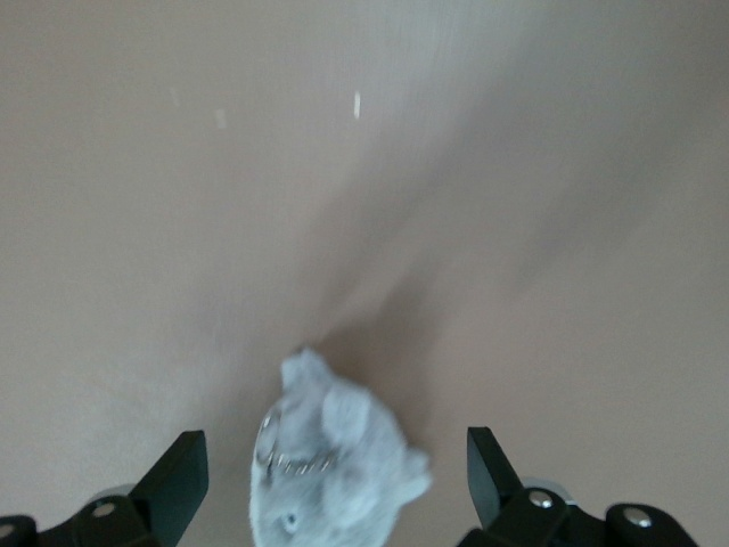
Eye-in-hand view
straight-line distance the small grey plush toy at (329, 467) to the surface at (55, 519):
7 inches.
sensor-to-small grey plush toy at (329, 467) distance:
8 inches.
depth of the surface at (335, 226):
9 inches.
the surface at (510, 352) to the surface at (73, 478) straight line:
10 inches.
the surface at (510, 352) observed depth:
10 inches.
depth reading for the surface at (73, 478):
10 inches.
